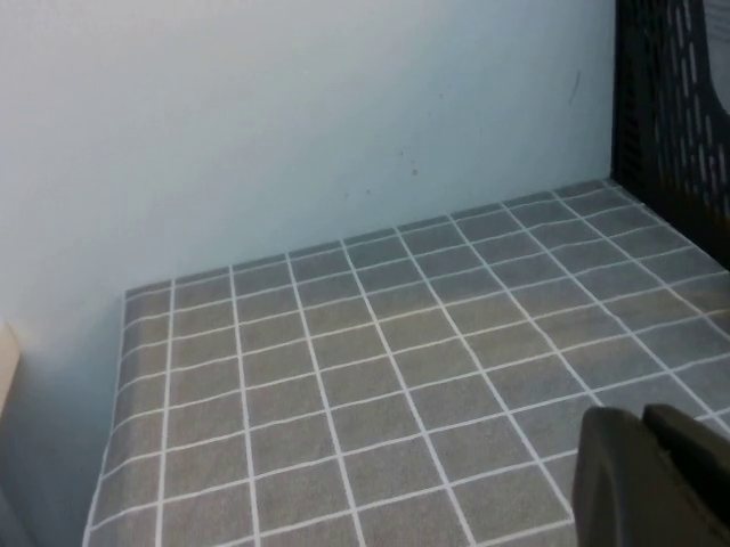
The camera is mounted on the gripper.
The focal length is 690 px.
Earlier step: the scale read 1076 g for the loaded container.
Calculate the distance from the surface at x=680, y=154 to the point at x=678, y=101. Somewhere around 39 millimetres.
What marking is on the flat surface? It has a grid of pale lines forming squares.
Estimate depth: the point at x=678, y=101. Estimated at 520 millimetres.
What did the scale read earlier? The scale read 1076 g.
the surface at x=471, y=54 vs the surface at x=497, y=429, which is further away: The surface at x=471, y=54 is further away.
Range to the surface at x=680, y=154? 529 millimetres or so.
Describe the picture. A grey surface marked with a pale grid sits against a plain light wall, with a dark perforated object at the upper right and part of a dark gripper at the lower right.
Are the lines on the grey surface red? No, they're white.
